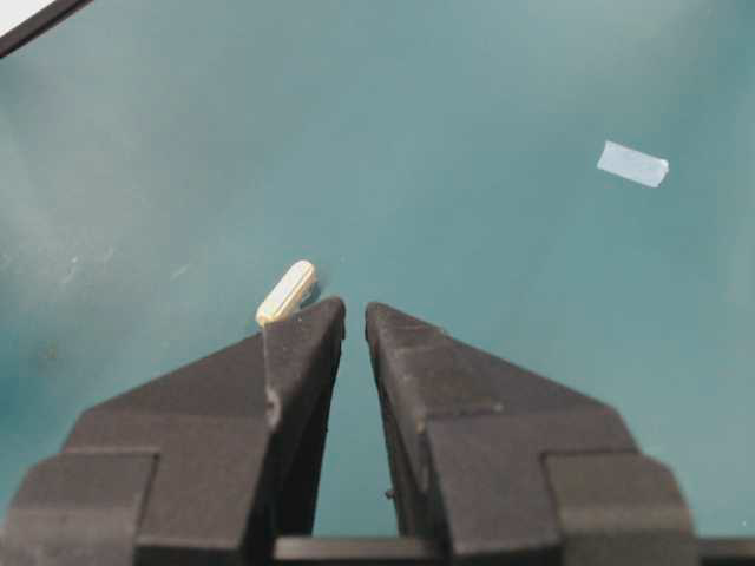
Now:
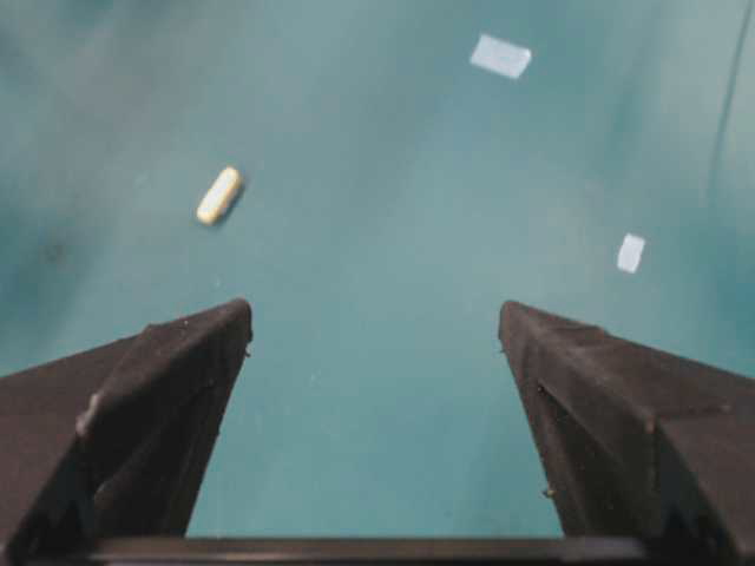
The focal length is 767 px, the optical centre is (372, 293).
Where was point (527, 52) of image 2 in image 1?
[664, 162]
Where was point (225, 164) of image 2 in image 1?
[296, 259]
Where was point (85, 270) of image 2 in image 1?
[88, 383]
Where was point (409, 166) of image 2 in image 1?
[537, 276]
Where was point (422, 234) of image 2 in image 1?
[564, 359]
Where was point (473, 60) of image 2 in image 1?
[600, 166]
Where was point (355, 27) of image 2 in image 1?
[456, 125]
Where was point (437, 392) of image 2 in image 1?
out of view
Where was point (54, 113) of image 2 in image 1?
[77, 190]
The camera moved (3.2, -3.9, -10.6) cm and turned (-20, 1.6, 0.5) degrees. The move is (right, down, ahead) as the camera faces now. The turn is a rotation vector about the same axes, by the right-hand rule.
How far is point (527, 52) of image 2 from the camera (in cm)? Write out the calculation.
Same point in image 1: (664, 162)
Lens distortion: small
Corrected for the turn = (664, 162) rotated by (20, -1.6, -0.5) degrees = (674, -144)
Parallax in y = -144 - 52 = -196 px
Pixels from centre = -144 - 293 = -437 px
Depth = (focal length * move down - pixels from centre * move ahead) / parallax = (767 * (-3.9) - (-437) * (-10.6)) / (-196) = (-2991.3 - 4632.2) / (-196) = -7623.5 / (-196) = 38.9 cm
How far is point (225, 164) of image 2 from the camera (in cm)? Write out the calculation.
Same point in image 1: (296, 259)
Lens distortion: small
Corrected for the turn = (296, 259) rotated by (20, -1.6, -0.5) degrees = (265, -25)
Parallax in y = -25 - 164 = -189 px
Pixels from centre = -25 - 293 = -318 px
Depth = (focal length * move down - pixels from centre * move ahead) / parallax = (767 * (-3.9) - (-318) * (-10.6)) / (-189) = (-2991.3 - 3370.8) / (-189) = -6362.1 / (-189) = 33.7 cm
